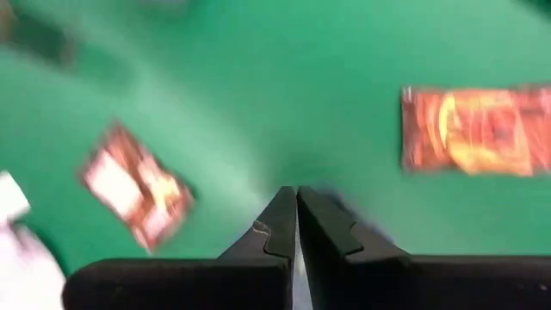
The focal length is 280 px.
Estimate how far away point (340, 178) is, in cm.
27.1
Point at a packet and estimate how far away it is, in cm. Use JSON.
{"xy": [144, 194], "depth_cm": 27.9}
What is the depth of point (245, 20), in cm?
29.0
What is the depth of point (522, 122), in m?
0.238
